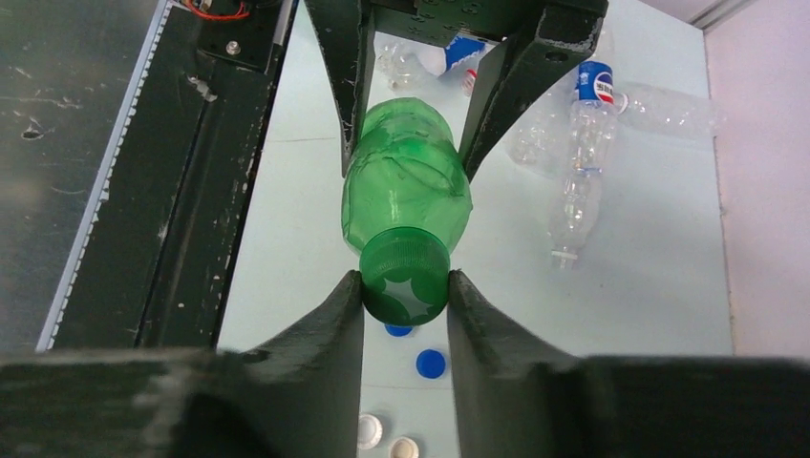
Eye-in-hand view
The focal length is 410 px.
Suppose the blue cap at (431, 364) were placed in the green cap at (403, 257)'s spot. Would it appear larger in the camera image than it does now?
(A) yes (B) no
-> (A) yes
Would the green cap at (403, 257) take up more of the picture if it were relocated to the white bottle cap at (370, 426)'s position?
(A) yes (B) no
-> (B) no
